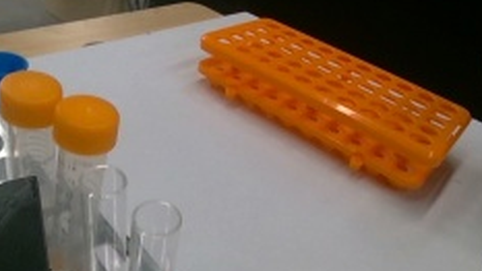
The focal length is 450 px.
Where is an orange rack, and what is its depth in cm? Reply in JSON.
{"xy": [373, 116], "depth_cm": 37.7}
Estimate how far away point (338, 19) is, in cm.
121.4
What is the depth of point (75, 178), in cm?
15.5
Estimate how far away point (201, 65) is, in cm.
44.6
